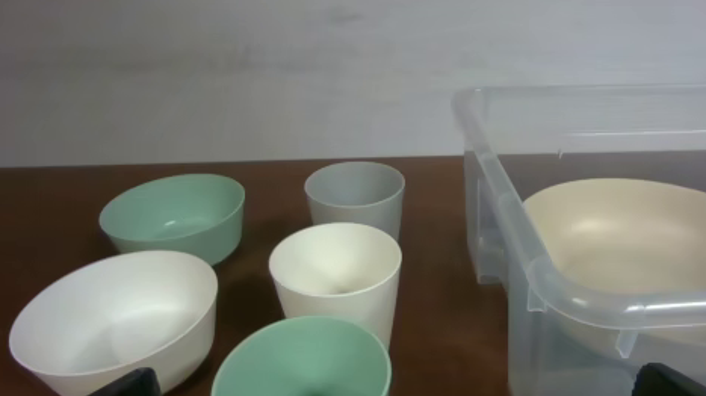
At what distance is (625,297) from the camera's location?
164 mm

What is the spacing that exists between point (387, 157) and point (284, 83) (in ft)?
0.502

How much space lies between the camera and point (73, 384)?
27.4 cm

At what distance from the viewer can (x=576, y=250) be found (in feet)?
1.251

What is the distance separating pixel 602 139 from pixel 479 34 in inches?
8.42

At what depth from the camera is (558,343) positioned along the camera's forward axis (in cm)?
19.1

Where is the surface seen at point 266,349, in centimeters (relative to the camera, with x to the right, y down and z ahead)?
(-4.1, 7.4, 24.0)

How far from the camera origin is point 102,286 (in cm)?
36.5

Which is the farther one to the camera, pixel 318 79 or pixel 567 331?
pixel 318 79

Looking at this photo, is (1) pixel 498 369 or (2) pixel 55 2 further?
(2) pixel 55 2

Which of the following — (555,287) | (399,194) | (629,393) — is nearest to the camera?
(555,287)

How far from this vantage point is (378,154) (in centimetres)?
62.9

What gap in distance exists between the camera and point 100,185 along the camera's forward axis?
24.16 inches

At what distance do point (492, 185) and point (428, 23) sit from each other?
0.357 m

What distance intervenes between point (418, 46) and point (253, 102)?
8.12 inches

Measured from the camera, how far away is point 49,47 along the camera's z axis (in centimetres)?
59.8

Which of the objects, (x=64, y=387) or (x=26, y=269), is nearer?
(x=64, y=387)

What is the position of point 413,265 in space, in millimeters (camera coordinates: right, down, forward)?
(53, 59, 423)

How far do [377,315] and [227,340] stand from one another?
136 mm

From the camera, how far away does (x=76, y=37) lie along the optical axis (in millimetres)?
590

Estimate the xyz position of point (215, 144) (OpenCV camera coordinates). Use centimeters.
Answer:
(-17.0, -6.6, 63.8)

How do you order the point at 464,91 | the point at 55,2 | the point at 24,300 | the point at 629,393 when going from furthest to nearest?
the point at 55,2 → the point at 24,300 → the point at 464,91 → the point at 629,393

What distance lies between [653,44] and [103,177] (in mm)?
673
